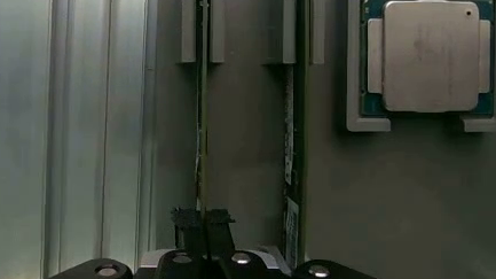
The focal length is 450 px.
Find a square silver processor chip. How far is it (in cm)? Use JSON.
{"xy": [430, 36], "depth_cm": 17.2}
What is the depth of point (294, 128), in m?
0.170
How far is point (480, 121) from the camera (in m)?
0.176
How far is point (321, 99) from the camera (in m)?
0.183
